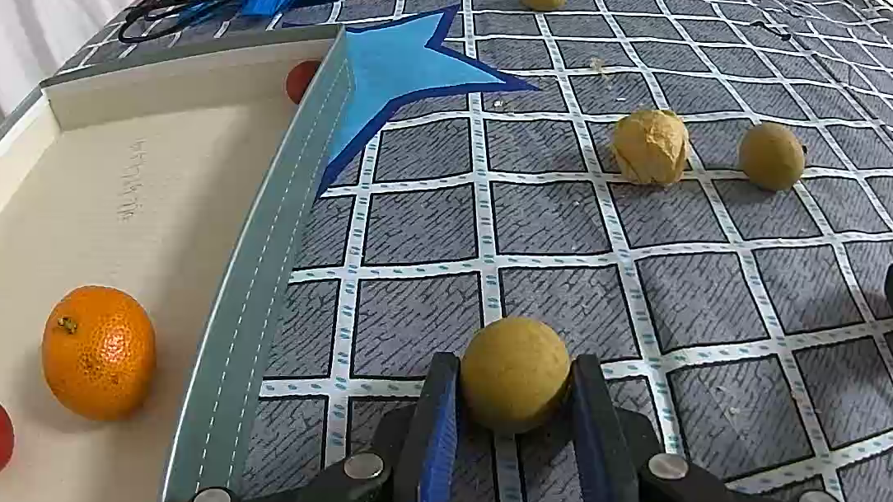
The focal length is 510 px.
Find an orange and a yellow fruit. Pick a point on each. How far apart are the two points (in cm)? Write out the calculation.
Orange: pixel (97, 345), depth ~ 9.5 cm
Yellow fruit: pixel (514, 364), depth ~ 10.8 cm
Difference in the image plane ~ 10.6 cm
Depth difference = 10.8 - 9.5 = 1.3 cm
Total distance = sqrt(difference in the image plane**2 + depth difference**2) = sqrt(10.6**2 + 1.3**2) = 10.7 cm
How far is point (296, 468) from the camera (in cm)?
11.0
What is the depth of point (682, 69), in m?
0.24
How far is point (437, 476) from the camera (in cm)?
8.1
